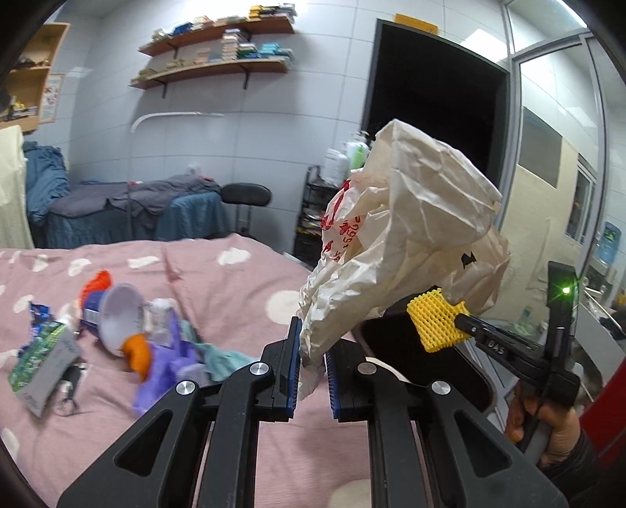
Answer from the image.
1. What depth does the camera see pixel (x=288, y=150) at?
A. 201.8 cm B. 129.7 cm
B.
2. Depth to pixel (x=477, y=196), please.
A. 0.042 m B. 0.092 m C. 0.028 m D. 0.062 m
D.
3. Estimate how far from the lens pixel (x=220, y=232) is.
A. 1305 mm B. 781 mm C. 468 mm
A.
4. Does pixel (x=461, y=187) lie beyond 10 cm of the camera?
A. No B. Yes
A.
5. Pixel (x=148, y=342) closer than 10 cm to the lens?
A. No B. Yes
A.
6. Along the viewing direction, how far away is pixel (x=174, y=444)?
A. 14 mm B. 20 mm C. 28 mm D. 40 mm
D.
